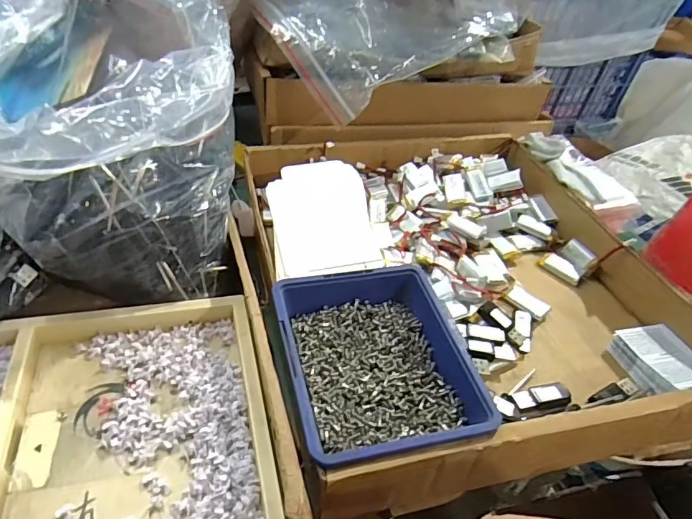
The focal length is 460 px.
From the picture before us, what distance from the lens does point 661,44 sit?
7.445 feet

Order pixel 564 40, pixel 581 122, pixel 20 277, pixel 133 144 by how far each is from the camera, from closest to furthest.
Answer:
pixel 133 144
pixel 20 277
pixel 564 40
pixel 581 122

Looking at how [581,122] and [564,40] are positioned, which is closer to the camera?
[564,40]

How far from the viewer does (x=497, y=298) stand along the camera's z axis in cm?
45.4

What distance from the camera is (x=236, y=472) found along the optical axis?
0.285 metres

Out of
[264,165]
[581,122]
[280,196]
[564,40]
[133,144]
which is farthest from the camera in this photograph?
[581,122]

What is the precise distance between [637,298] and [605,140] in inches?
59.07

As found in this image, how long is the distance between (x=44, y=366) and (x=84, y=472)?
93mm

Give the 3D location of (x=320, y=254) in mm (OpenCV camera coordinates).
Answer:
(-24, -5, 433)

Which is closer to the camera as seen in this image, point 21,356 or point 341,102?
point 21,356

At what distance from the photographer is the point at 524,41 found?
602mm

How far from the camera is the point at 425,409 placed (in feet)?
1.043

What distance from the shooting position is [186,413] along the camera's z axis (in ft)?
1.008

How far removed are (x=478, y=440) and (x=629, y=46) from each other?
1655 mm

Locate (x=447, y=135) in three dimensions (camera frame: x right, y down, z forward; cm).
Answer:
(12.5, -15.6, 59.4)

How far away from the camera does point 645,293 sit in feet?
1.468

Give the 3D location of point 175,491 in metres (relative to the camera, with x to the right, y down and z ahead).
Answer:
(-0.105, 0.143, 0.278)

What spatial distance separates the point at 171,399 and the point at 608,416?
0.962ft

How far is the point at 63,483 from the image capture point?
0.271 metres

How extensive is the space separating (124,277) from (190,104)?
0.143 m

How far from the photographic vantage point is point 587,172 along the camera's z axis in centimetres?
59.1

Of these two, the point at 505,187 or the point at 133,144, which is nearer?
the point at 133,144

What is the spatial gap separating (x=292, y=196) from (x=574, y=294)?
0.293m
